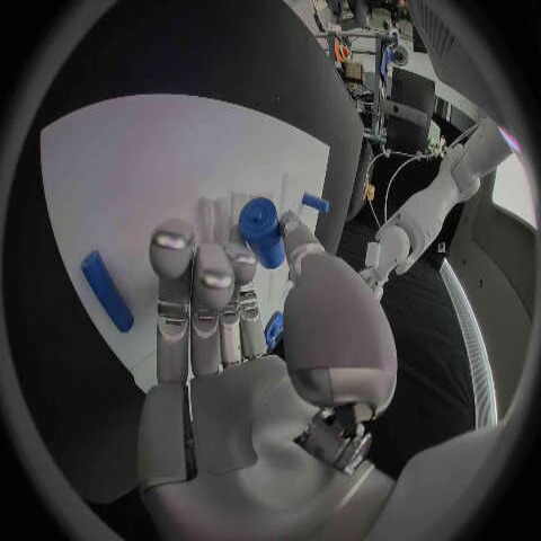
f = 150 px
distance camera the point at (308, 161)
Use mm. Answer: 207 millimeters
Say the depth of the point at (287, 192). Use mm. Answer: 194 millimeters
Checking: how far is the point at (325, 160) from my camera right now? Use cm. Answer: 25.3 centimeters
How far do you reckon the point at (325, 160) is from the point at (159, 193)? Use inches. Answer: 11.2 inches
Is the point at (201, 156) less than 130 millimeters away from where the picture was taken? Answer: Yes
